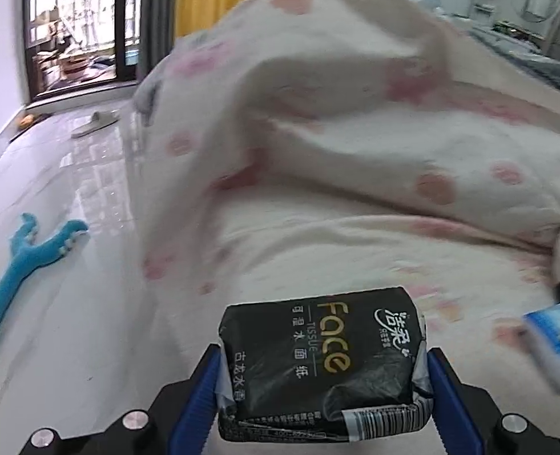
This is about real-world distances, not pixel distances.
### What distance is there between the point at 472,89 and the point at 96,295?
80.2 centimetres or so.

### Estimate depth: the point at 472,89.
The point at 472,89 sits about 27.1 centimetres away.

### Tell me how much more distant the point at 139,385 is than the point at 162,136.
My estimate is 30.1 centimetres.

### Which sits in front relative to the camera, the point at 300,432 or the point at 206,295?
The point at 300,432 is in front.

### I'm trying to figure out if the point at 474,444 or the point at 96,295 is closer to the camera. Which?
The nearer one is the point at 474,444.

